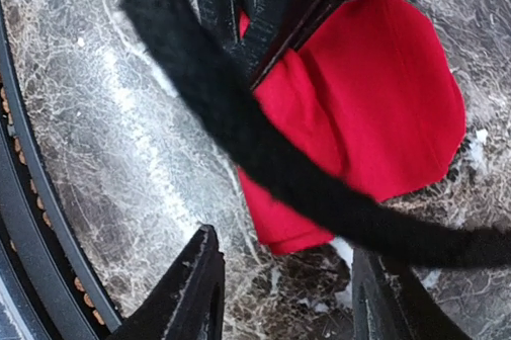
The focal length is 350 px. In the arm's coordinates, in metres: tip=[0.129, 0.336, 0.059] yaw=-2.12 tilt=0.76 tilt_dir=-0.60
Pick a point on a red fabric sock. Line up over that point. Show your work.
Red fabric sock: pixel (367, 98)
Spot straight below the gripper: (285, 232)
Error right in the image: about 0.032 m
Error up in the image: about 0.045 m
Image right, in the arm's axes = (cos(yaw), sin(yaw)) = (cos(-2.12), sin(-2.12)) = (-0.522, -0.853)
Image up, in the arm's axes = (-sin(yaw), cos(yaw)) = (0.853, -0.522)
Move = error right * image right + error up * image up = 0.032 * (-0.522, -0.853) + 0.045 * (0.853, -0.522) = (0.022, -0.051) m
Goal = tip + move = (0.129, 0.336) + (0.022, -0.051) = (0.151, 0.285) m
Length of the move = sqrt(0.022^2 + (-0.051)^2) = 0.056 m
Lined up already (within 0.02 m)? 0.056 >= 0.02, so no
